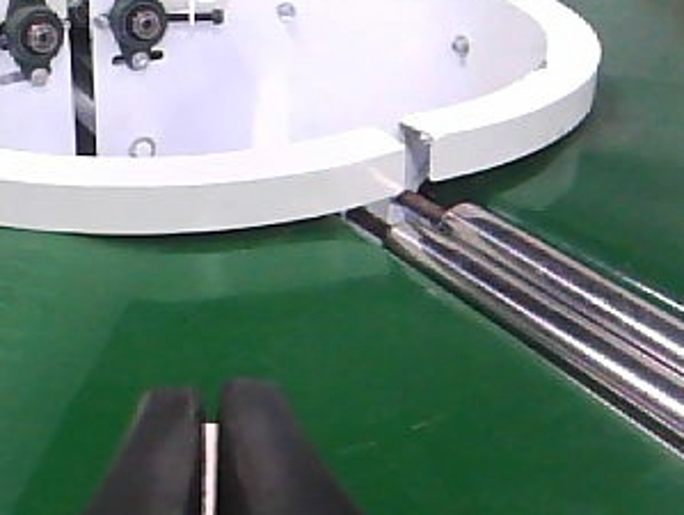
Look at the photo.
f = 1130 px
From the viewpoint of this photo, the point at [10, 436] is 19.2 in away.
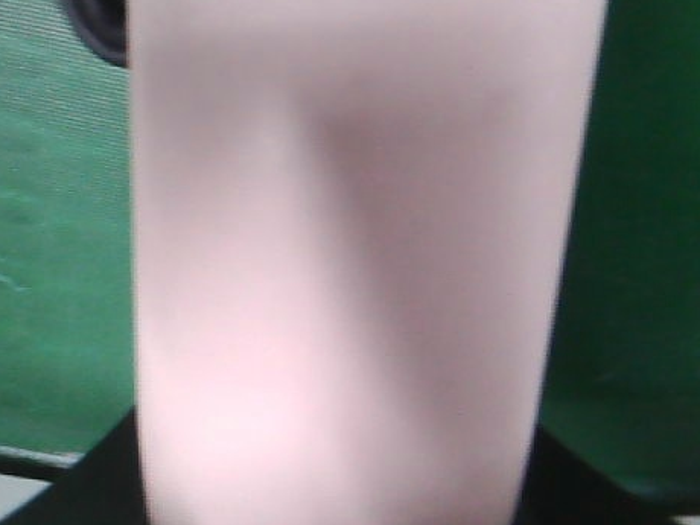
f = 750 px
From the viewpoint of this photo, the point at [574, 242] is 7.9 in away.
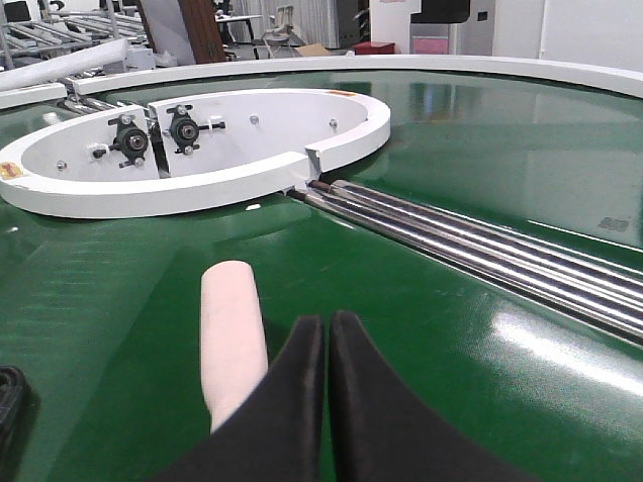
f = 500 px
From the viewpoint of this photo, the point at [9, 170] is 27.0 in away.
